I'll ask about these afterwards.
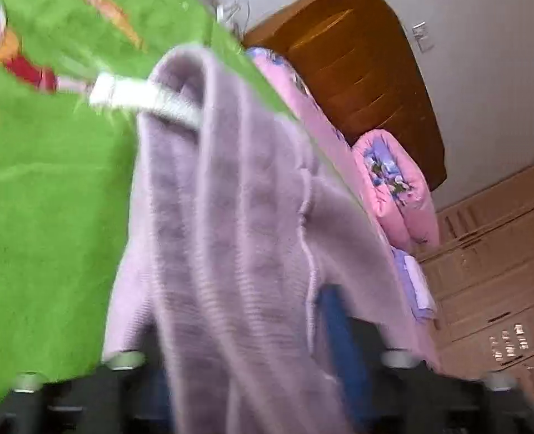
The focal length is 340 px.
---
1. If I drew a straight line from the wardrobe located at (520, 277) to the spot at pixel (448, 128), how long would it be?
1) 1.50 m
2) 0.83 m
1) 1.50 m
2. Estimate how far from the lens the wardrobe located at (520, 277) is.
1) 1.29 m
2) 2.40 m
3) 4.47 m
2) 2.40 m
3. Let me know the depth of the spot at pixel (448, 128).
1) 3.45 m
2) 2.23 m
2) 2.23 m
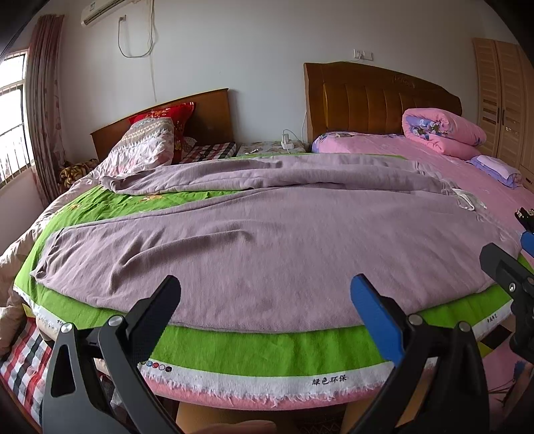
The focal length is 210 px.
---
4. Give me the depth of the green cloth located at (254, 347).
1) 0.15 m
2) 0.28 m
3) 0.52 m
1) 0.15 m
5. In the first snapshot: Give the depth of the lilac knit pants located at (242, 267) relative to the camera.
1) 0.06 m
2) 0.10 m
2) 0.10 m
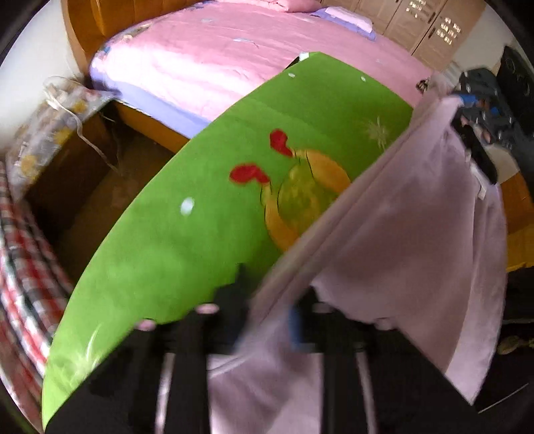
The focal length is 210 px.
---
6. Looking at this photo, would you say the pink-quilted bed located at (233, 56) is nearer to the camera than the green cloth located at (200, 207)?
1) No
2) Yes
1) No
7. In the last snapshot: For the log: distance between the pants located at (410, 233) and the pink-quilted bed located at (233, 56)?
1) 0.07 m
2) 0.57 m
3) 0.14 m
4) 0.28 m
2) 0.57 m
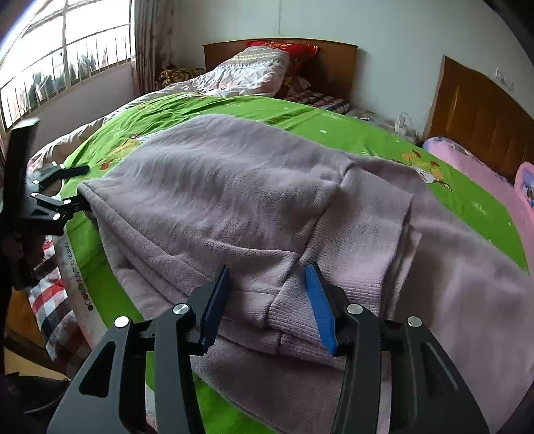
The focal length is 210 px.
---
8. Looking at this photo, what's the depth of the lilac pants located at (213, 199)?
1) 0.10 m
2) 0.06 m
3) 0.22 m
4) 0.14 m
4) 0.14 m
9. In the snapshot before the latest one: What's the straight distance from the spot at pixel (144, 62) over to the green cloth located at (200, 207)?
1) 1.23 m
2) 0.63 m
2) 0.63 m
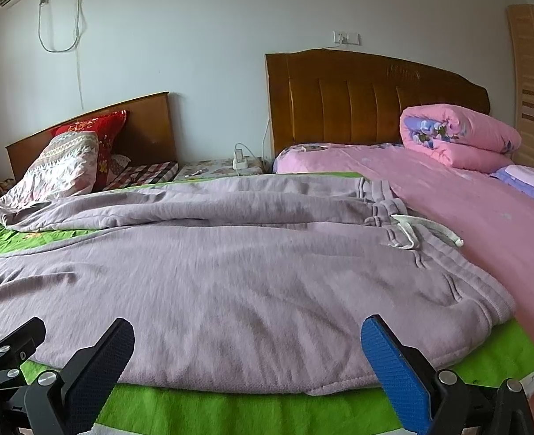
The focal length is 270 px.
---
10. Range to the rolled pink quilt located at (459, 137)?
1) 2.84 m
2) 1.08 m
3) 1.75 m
2) 1.08 m
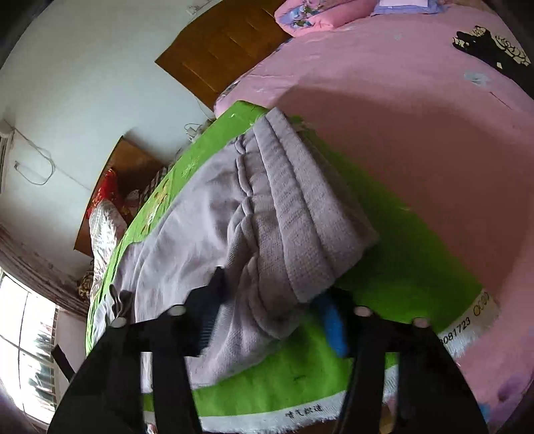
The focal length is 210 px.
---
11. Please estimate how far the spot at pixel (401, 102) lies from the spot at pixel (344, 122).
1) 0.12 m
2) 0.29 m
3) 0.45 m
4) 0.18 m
1) 0.12 m
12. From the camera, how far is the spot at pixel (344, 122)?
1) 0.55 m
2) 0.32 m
2) 0.32 m
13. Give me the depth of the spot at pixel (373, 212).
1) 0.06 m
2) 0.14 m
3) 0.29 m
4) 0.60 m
2) 0.14 m
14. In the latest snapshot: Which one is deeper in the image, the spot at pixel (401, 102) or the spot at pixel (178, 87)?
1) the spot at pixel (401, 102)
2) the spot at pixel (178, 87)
2) the spot at pixel (178, 87)
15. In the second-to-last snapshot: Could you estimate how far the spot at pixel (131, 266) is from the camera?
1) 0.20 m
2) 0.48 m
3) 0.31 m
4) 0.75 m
3) 0.31 m
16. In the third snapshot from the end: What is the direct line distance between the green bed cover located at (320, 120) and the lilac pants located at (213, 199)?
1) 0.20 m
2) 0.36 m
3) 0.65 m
2) 0.36 m
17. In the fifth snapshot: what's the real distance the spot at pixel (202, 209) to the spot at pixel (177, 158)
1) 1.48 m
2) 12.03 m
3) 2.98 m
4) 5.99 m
1) 1.48 m
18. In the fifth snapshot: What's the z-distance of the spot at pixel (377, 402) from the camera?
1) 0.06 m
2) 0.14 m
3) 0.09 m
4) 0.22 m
2) 0.14 m
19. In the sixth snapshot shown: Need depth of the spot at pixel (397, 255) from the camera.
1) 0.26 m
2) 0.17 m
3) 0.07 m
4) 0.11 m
4) 0.11 m
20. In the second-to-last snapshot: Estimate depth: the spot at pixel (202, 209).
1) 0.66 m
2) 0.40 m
2) 0.40 m
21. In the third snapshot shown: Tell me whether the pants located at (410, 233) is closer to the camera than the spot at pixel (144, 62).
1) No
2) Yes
2) Yes
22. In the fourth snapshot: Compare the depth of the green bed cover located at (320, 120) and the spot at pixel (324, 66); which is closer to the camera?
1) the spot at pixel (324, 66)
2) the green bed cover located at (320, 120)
2) the green bed cover located at (320, 120)
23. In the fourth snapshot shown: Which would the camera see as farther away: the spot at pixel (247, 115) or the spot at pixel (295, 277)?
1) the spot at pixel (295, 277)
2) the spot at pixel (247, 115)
2) the spot at pixel (247, 115)
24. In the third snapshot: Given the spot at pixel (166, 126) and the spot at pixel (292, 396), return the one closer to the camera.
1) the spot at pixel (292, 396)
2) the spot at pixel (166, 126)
1) the spot at pixel (292, 396)
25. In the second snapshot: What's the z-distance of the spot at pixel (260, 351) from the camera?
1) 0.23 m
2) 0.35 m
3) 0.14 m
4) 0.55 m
3) 0.14 m
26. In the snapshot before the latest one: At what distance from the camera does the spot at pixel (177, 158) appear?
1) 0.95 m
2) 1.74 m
2) 1.74 m
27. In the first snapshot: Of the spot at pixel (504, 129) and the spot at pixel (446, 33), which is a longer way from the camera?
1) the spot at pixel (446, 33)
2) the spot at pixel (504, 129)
2) the spot at pixel (504, 129)
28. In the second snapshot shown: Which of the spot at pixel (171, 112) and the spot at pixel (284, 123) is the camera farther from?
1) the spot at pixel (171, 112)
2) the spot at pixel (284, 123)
2) the spot at pixel (284, 123)
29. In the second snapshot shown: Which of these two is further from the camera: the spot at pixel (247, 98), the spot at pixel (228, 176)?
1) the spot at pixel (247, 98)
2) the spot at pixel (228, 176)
1) the spot at pixel (247, 98)
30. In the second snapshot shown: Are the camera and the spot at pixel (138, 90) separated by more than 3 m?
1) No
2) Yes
1) No
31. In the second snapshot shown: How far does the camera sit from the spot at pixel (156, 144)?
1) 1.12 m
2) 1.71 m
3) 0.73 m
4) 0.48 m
1) 1.12 m
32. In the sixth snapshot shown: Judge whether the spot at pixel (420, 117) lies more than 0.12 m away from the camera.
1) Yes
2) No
1) Yes
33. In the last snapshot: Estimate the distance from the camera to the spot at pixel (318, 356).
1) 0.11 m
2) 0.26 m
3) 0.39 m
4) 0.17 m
1) 0.11 m
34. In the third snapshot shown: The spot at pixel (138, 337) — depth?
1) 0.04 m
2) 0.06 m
2) 0.06 m
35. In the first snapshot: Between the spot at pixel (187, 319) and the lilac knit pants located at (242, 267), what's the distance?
0.02 m
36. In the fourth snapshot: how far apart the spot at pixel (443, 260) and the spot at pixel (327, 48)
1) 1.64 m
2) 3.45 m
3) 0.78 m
1) 1.64 m
